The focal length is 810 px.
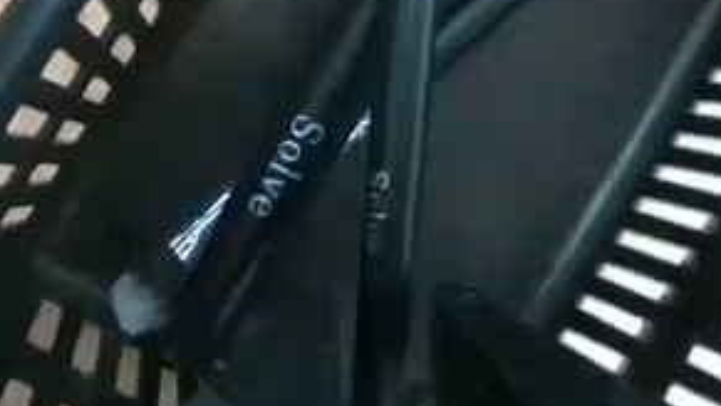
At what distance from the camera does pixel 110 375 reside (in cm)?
12.2

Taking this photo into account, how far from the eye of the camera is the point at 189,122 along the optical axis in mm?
144

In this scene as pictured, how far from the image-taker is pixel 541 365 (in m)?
0.080

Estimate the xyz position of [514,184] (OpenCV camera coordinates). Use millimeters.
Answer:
(32, -4, 173)

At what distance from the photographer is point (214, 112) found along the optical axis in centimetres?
14.5

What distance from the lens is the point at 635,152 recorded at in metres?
0.184

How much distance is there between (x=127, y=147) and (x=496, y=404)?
87mm

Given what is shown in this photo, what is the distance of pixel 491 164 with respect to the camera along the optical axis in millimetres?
172

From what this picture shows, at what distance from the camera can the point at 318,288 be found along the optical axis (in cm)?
15.0

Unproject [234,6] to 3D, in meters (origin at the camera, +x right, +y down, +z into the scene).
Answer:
(-0.024, -0.037, 0.149)

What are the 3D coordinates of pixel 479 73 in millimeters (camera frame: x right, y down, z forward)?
(25, -28, 173)

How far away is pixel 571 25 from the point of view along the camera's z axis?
0.181 meters

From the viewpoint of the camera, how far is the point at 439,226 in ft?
0.541

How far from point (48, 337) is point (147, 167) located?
1.35 inches
